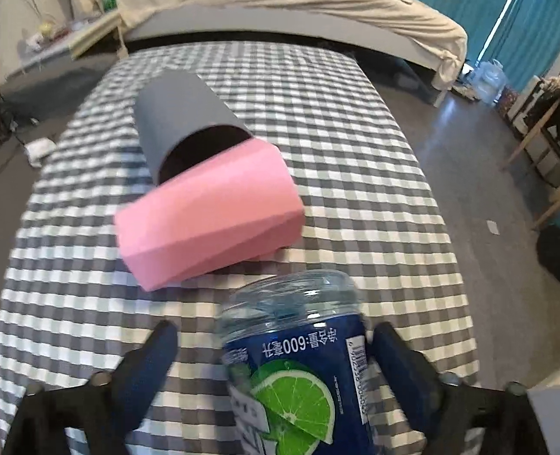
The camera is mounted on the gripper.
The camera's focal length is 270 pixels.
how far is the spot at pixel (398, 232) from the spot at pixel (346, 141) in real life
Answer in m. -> 0.104 meters
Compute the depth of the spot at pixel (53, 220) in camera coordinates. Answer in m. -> 0.166 meters
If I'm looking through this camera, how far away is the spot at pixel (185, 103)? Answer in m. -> 0.152 meters
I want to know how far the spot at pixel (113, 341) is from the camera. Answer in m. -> 0.132 meters
